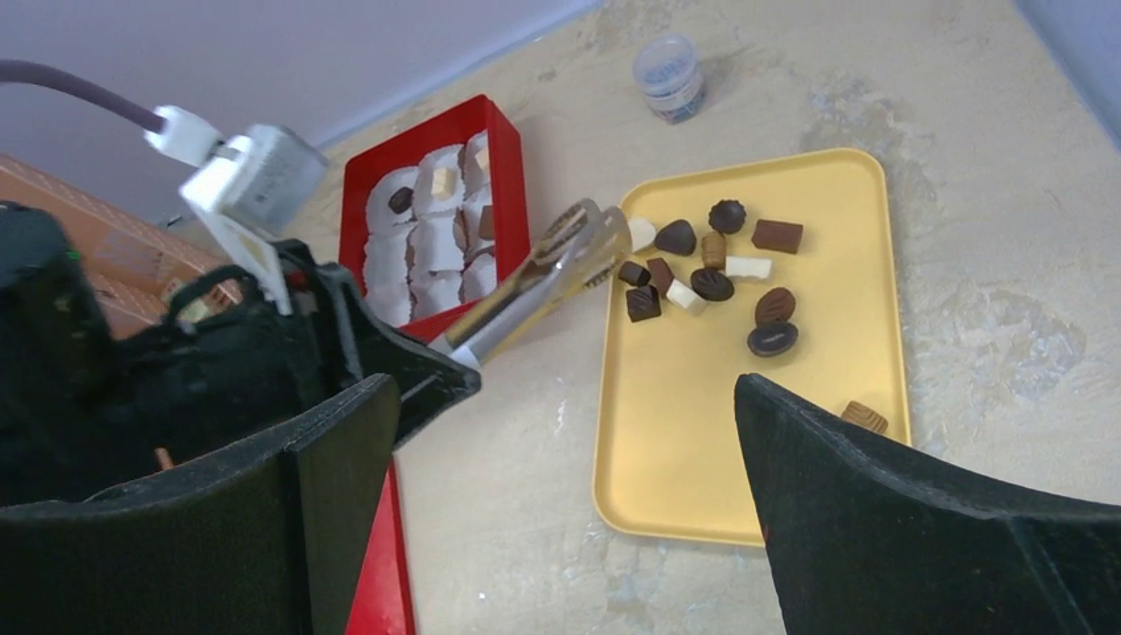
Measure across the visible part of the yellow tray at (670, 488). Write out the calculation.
Physical size: about 22.3 cm
Edge pixels: (604, 366), (900, 336)
Apparent size = sqrt((900 - 604)^2 + (366 - 336)^2) = 298 px
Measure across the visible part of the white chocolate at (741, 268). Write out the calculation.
Physical size: about 3.5 cm
Edge pixels: (725, 267), (771, 270)
Apparent size = sqrt((771 - 725)^2 + (270 - 267)^2) = 46 px
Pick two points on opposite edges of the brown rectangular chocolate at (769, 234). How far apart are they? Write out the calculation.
Physical size: about 3.6 cm
Edge pixels: (753, 232), (800, 239)
Apparent size = sqrt((800 - 753)^2 + (239 - 232)^2) = 48 px
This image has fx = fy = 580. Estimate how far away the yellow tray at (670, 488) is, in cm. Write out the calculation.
Depth = focal length * physical size / apparent size = 580 * 22.3 / 298 = 43.4 cm
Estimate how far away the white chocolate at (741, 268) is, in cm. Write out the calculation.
Depth = focal length * physical size / apparent size = 580 * 3.5 / 46 = 44.1 cm
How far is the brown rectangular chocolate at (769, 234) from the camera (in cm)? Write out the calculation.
Depth = focal length * physical size / apparent size = 580 * 3.6 / 48 = 43.5 cm
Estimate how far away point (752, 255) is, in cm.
46.7
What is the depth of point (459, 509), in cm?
50.9
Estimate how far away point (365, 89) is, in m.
0.779
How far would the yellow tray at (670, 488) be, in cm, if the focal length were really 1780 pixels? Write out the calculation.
Depth = focal length * physical size / apparent size = 1780 * 22.3 / 298 = 133.2 cm
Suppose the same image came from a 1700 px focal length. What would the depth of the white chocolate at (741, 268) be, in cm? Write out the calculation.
Depth = focal length * physical size / apparent size = 1700 * 3.5 / 46 = 129.3 cm
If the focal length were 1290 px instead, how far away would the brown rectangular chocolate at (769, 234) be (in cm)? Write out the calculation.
Depth = focal length * physical size / apparent size = 1290 * 3.6 / 48 = 96.8 cm
